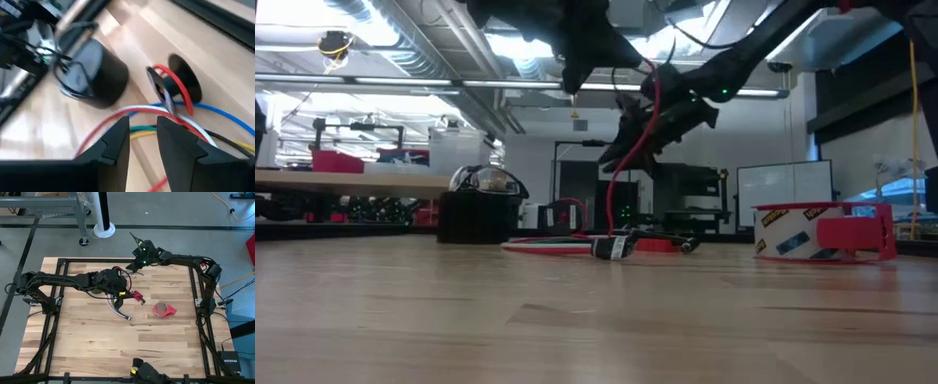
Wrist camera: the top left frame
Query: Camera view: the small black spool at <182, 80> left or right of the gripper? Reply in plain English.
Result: For alignment with the small black spool at <182, 80>, the direction of travel is right.
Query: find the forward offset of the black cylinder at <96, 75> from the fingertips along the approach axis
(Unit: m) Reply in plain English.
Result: The fingertips would draw level with the black cylinder at <96, 75> after a forward move of 0.150 meters.
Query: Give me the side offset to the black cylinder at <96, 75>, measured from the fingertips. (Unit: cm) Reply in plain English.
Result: The horizontal offset in the image from the tool tip to the black cylinder at <96, 75> is 5.5 centimeters to the left.
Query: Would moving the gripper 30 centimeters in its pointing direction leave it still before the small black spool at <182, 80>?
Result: no
